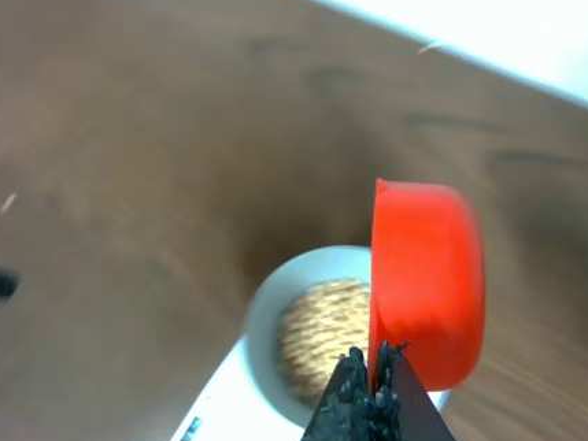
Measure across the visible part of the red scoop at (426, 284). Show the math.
Physical size ≈ 2.9 cm
Opposite edges: (372, 284), (484, 286)
Apparent size = sqrt((484 - 372)^2 + (286 - 284)^2) = 112 px
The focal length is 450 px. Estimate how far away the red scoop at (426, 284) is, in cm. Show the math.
Distance from the camera = focal length * physical size / apparent size = 450 * 2.9 / 112 = 11.7 cm
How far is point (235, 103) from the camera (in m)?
0.462
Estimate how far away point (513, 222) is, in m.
0.391
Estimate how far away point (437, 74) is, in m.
0.459
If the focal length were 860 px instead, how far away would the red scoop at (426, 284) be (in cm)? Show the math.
Distance from the camera = focal length * physical size / apparent size = 860 * 2.9 / 112 = 22.3 cm
